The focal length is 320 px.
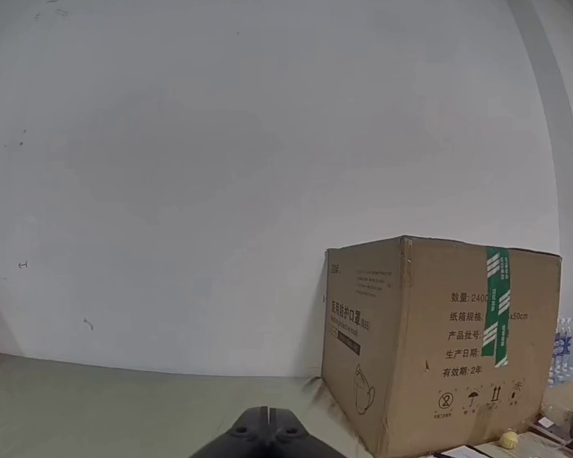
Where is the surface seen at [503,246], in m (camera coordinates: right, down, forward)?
(1.065, 0.046, 1.337)

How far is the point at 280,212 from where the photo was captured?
3.946 ft

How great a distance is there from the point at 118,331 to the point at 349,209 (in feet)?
3.343

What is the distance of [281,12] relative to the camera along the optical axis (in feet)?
4.321

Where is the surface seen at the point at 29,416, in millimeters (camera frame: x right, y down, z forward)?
(-654, 453, 528)

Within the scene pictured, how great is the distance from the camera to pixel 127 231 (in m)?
1.112

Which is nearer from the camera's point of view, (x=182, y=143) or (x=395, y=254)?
(x=395, y=254)

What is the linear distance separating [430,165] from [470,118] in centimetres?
40.5

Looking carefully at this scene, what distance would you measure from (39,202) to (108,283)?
0.483m

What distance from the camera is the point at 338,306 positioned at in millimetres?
1020

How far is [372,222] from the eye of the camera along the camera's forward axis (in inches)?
49.08

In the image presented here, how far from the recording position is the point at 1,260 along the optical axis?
3.302ft

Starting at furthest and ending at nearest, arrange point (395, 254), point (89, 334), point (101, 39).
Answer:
point (101, 39)
point (89, 334)
point (395, 254)

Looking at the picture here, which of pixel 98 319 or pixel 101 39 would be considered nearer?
pixel 98 319

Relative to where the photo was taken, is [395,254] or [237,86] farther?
[237,86]

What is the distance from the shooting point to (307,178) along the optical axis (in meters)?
1.232

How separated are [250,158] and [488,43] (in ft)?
5.360

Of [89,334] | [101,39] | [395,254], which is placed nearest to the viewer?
[395,254]

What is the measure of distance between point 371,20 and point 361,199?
3.155 ft

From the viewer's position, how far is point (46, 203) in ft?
3.517

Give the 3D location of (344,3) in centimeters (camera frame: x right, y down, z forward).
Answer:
(30.7, -116.4, 137.3)

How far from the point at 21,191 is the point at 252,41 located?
1198 millimetres

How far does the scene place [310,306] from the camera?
1.178 metres
